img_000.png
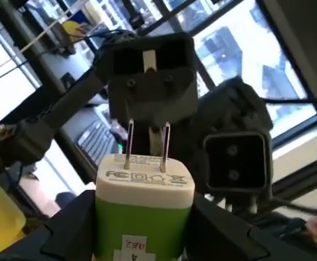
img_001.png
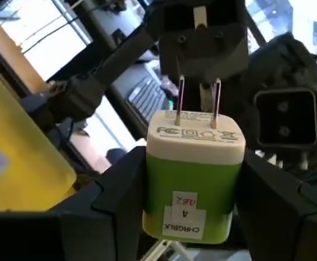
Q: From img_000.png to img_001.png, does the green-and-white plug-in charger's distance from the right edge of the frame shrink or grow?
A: Shrink
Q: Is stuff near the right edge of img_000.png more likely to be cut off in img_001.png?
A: Yes
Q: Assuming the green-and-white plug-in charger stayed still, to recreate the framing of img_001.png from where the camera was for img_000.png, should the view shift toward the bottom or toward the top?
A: Toward the bottom
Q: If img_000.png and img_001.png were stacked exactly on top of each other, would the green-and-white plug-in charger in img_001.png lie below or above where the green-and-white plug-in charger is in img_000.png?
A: Above
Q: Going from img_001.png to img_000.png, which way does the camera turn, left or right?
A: Right
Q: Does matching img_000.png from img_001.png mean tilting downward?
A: No
